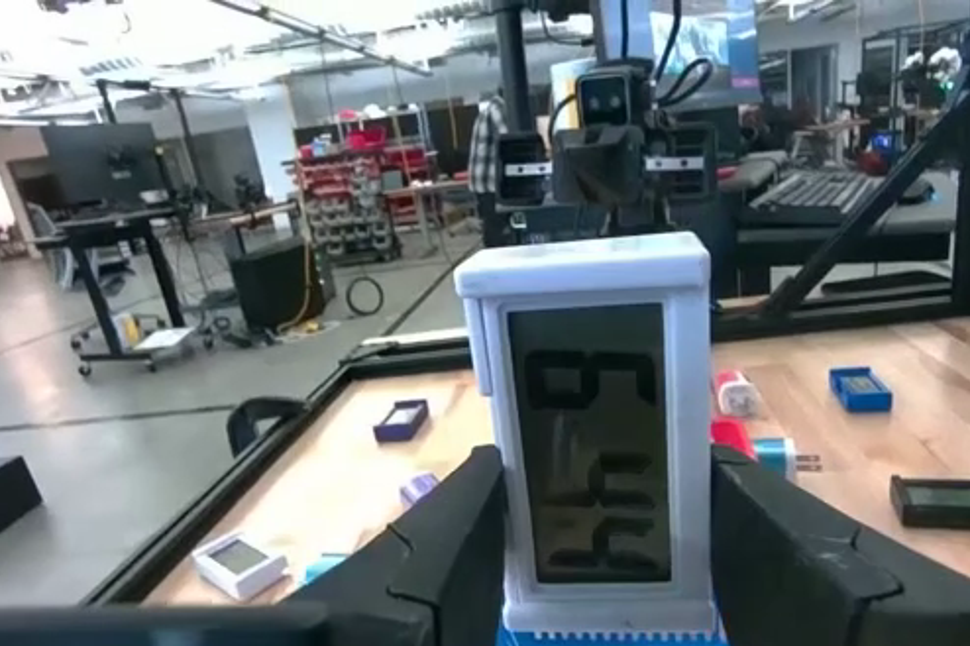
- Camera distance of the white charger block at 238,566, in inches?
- About 16.0 inches
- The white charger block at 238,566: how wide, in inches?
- About 1.4 inches
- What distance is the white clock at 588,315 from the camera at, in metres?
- About 0.091 metres
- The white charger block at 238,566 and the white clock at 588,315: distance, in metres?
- About 0.403 metres
